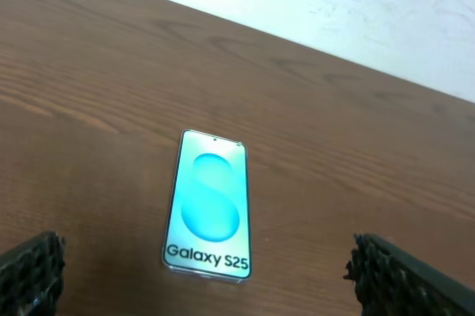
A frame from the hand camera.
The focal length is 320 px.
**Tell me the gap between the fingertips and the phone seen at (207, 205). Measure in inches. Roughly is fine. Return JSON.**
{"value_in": 7}

